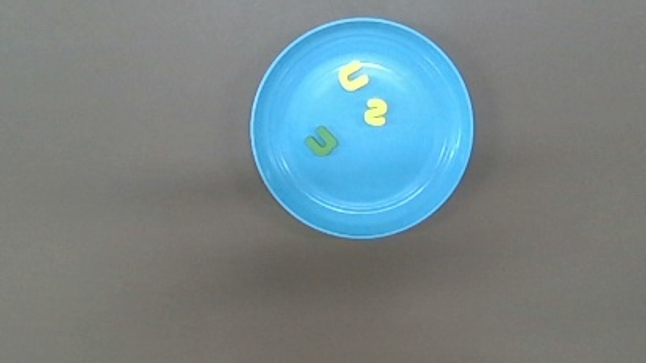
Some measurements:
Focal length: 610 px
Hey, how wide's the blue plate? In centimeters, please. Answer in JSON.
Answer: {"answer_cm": 19.5}
